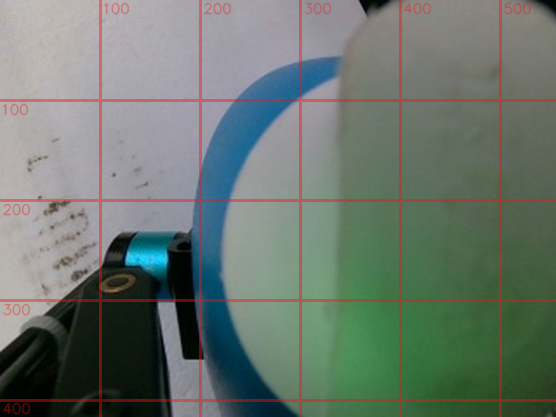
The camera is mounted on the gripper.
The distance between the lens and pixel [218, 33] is 26.1 cm.
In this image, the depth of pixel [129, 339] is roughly 6.4 cm.
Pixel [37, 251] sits 24.1 cm from the camera.
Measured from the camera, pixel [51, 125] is 25.4 cm away.
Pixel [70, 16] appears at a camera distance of 26.6 cm.
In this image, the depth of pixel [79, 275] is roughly 23.8 cm.
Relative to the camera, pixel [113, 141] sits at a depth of 25.1 cm.
